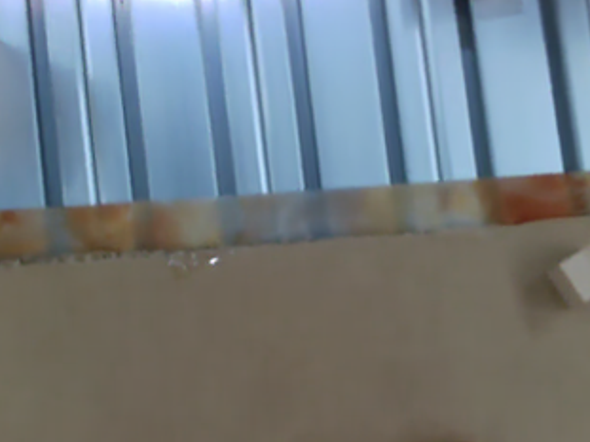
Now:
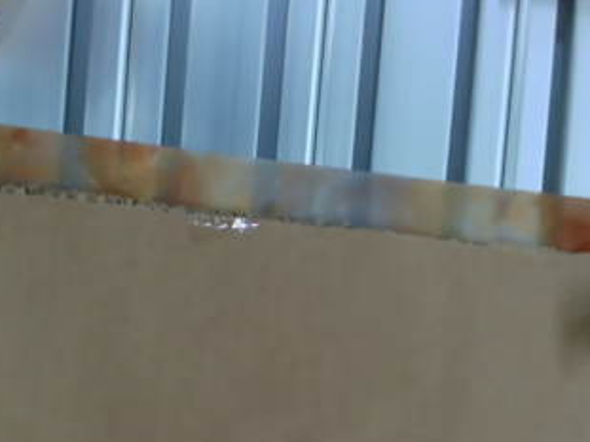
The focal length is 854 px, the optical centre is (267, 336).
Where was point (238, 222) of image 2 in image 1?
[212, 254]
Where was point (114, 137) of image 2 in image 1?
[91, 203]
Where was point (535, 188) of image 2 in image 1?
[471, 176]
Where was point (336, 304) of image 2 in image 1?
[313, 310]
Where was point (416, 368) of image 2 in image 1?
[397, 354]
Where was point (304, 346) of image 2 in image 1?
[292, 352]
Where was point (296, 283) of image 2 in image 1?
[274, 298]
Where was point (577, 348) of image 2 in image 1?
[539, 307]
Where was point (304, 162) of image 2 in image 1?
[261, 191]
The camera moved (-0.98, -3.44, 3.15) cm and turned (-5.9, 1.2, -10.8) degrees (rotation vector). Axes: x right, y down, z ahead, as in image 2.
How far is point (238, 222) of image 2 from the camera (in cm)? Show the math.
Match in image 1: (212, 254)
Lens distortion: small
Without the rotation = (212, 254) rotated by (5.9, -1.2, 10.8) degrees = (218, 154)
Parallax in y = 154 - 222 = -68 px
Pixels from centre = 154 - 336 = -182 px
Depth = (focal length * move down - pixels from centre * move ahead) / parallax = (854 * (-3.44) - (-182) * 3.15) / (-68) = (-2937.76 - (-573.3)) / (-68) = -2364.46 / (-68) = 34.8 cm
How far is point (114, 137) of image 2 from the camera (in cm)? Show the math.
Match in image 1: (91, 203)
Lens distortion: small
Without the rotation = (91, 203) rotated by (5.9, -1.2, 10.8) degrees = (105, 77)
Parallax in y = 77 - 137 = -60 px
Pixels from centre = 77 - 336 = -259 px
Depth = (focal length * move down - pixels from centre * move ahead) / parallax = (854 * (-3.44) - (-259) * 3.15) / (-60) = (-2937.76 - (-815.85)) / (-60) = -2121.91 / (-60) = 35.4 cm
